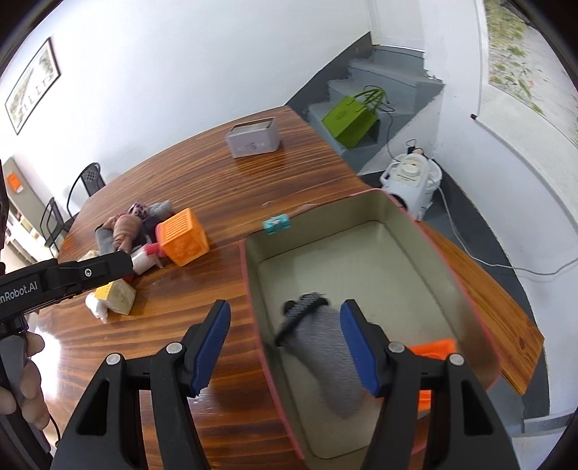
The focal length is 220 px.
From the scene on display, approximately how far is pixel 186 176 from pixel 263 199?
25.9 cm

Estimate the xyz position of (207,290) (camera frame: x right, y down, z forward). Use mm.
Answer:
(-100, 57, 273)

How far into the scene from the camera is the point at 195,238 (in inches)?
11.34

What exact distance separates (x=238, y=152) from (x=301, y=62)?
5.121ft

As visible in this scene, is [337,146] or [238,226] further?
[337,146]

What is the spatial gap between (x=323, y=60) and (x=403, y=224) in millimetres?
1871

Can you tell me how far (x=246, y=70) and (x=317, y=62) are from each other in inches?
23.12

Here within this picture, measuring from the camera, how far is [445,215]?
3.647 ft

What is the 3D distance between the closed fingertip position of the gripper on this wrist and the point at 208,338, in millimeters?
56

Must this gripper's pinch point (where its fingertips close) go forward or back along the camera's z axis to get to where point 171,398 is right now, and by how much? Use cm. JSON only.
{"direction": "back", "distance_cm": 7.8}

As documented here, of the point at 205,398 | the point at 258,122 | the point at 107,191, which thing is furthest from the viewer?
the point at 107,191

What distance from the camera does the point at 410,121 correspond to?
93.3 cm

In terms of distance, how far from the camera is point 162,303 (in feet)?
0.902

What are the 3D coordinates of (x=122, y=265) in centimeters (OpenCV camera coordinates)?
(-11.2, 1.3, 12.3)

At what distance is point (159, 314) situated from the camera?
265 millimetres

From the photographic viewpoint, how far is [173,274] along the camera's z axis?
0.303 metres

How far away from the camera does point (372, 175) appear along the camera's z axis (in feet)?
4.009

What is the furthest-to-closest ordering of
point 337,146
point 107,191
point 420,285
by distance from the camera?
point 337,146 → point 107,191 → point 420,285

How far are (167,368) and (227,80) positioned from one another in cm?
197.0

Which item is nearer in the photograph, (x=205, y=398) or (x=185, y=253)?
(x=205, y=398)

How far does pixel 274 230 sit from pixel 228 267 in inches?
3.68

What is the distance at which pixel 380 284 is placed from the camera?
226 mm

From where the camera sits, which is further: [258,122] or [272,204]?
[258,122]

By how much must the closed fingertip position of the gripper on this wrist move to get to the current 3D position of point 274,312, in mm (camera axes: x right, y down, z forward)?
(-12, 35, 106)

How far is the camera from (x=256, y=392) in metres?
0.185

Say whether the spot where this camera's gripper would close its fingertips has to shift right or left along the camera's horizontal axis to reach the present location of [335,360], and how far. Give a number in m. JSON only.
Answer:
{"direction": "right", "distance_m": 0.037}

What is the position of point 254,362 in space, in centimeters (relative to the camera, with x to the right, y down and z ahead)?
(-3.0, 11.9, 20.6)
